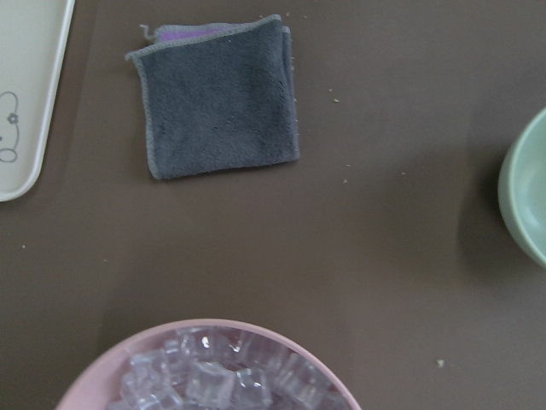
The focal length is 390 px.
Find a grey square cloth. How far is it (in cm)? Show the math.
Location: (217, 83)
Edges: (144, 105), (293, 85)
Apparent size = √((293 - 144)² + (105 - 85)²) = 150 px
Physical size ≈ 12.7 cm
Distance = focal length × physical size / apparent size = 390 × 12.7 / 150 = 33.0 cm
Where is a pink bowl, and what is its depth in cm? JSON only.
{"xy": [95, 388], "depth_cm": 24.0}
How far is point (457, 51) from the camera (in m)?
0.326
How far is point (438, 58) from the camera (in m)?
0.327
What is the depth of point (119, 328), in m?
0.326
